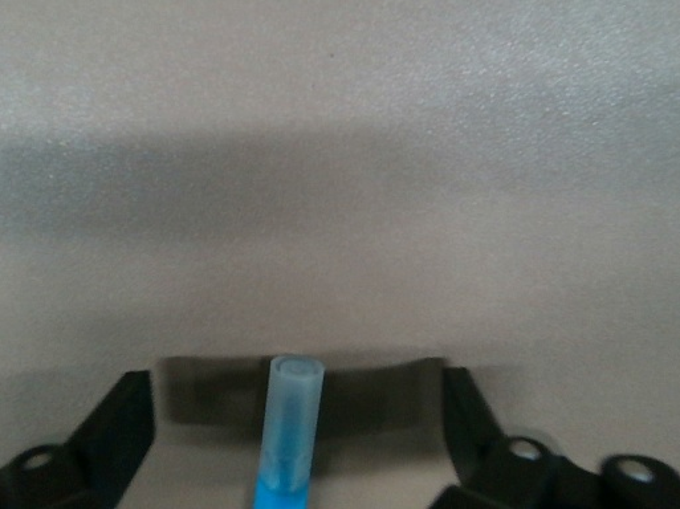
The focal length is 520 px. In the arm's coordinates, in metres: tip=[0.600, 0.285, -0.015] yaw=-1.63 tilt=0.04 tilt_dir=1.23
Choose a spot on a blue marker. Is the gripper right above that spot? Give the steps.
Blue marker: pixel (285, 430)
Spot straight below the gripper: (298, 379)
Offset right in the image ≈ -0.002 m
Offset up in the image ≈ -0.003 m
Image right, in the arm's axes = (cos(yaw), sin(yaw)) = (cos(-1.63), sin(-1.63)) = (-0.059, -0.998)
Image up, in the arm's axes = (-sin(yaw), cos(yaw)) = (0.998, -0.059)
Move = offset right × image right + offset up × image up = -0.002 × (-0.059, -0.998) + (-0.003) × (0.998, -0.059) = (-0.003, 0.002) m
Goal = tip + move = (0.600, 0.285) + (-0.003, 0.002) = (0.597, 0.287) m
Length of the move = √((-0.003)² + 0.002²) = 0.004 m
Lined up (within 0.02 m)? 0.004 < 0.02, so yes
